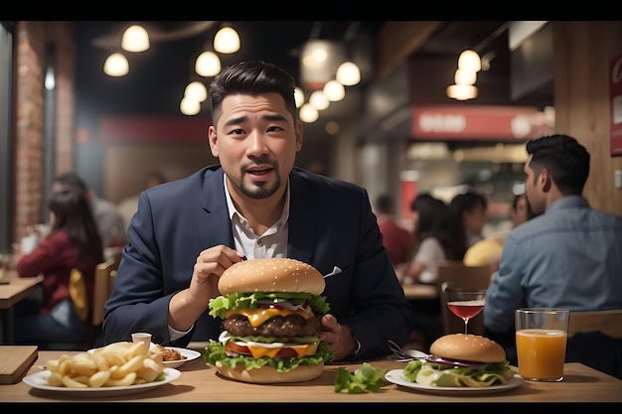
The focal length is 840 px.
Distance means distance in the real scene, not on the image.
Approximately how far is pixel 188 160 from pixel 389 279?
13.5 metres

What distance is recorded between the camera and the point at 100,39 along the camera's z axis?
31.0 feet

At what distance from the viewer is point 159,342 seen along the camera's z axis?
2463mm

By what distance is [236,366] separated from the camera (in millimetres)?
1992

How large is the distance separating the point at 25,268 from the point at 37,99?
12.5 feet

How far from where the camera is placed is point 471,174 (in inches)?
539

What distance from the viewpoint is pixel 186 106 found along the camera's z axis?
9641 millimetres

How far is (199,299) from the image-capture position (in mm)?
2283

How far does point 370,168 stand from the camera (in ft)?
51.4

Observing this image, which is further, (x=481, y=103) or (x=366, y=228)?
(x=481, y=103)

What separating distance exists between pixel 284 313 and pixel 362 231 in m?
0.80

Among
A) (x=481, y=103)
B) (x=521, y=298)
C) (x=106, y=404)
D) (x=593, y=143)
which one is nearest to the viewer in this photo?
(x=106, y=404)

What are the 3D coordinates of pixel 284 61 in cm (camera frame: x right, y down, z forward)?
(-41, -230, 1328)

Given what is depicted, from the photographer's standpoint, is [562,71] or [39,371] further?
[562,71]

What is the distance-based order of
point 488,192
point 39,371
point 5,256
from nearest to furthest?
1. point 39,371
2. point 5,256
3. point 488,192

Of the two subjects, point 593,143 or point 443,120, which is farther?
point 443,120

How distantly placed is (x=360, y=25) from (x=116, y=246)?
171 inches

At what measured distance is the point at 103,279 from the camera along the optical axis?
16.3 feet

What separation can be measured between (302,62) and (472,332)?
6706mm

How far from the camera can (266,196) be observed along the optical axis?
2408 mm

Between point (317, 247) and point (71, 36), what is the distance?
33.6ft

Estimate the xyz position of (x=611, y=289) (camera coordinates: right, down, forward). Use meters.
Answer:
(1.31, 0.36, 3.68)

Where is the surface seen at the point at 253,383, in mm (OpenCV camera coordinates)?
(-134, 415, 1981)
